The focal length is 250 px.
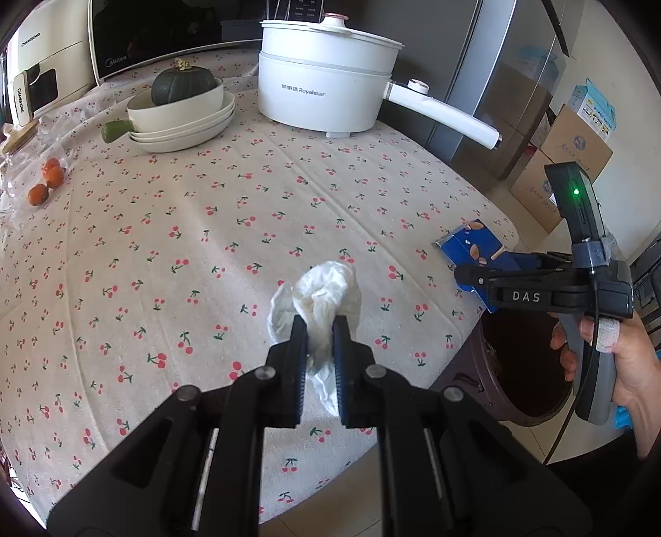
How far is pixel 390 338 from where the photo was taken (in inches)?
7.23

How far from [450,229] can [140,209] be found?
0.365 m

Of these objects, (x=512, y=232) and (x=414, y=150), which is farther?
(x=414, y=150)

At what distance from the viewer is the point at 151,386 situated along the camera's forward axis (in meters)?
0.141

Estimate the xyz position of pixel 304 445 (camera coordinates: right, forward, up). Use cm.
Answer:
(-0.9, 13.1, -11.9)

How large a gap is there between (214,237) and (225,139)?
0.191m

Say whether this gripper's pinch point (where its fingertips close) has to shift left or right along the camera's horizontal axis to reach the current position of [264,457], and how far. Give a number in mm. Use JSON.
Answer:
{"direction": "left", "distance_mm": 35}

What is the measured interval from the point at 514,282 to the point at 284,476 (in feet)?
0.684

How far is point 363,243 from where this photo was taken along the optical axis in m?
0.240

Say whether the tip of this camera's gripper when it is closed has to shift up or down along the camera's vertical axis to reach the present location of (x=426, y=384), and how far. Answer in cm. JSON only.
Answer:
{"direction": "down", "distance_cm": 6.0}

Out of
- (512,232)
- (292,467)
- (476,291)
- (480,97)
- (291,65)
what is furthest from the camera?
(480,97)

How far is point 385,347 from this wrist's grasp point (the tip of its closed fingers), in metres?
0.076

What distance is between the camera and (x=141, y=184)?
10.08 inches

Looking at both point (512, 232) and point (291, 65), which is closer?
point (291, 65)

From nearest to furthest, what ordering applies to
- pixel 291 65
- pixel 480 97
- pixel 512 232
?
pixel 291 65, pixel 512 232, pixel 480 97

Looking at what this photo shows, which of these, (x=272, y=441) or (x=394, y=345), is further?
(x=394, y=345)

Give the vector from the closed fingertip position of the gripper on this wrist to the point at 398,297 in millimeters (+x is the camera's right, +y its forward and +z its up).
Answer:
(66, 75, 3)

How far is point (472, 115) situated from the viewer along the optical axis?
14.86 inches

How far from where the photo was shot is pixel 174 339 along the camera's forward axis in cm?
16.6

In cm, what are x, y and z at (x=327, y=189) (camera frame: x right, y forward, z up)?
(1.0, 28.4, 8.1)

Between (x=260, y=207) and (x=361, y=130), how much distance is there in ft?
0.786

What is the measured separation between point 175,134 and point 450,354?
388mm

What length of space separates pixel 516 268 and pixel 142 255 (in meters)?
0.370

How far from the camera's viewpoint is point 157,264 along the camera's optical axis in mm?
200

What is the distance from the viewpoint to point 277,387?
72mm

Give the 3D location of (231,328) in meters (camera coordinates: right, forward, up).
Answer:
(-0.067, 0.180, -0.052)

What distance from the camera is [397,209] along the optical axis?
28.1 centimetres
